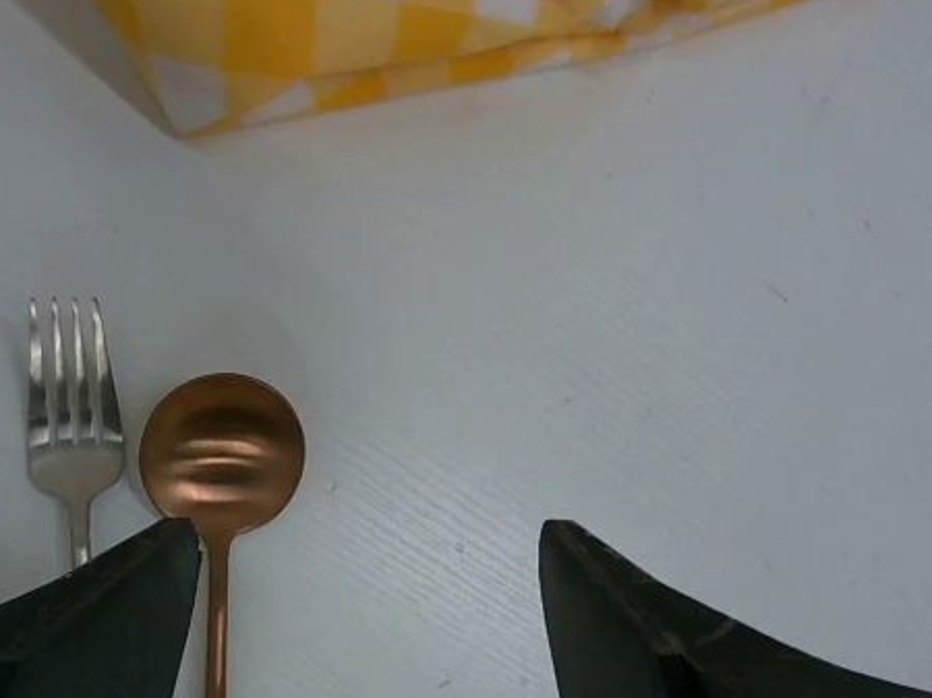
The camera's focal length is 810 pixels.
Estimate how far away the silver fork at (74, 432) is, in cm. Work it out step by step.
Real size ≈ 2.7 cm
Edges: (27, 432), (123, 432)
Apparent size = 123 - 27 = 96 px
Depth = focal length × real size / apparent size = 810 × 2.7 / 96 = 22.8 cm
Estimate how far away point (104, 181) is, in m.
0.256
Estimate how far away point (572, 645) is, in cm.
12.5
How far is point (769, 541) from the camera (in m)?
0.309
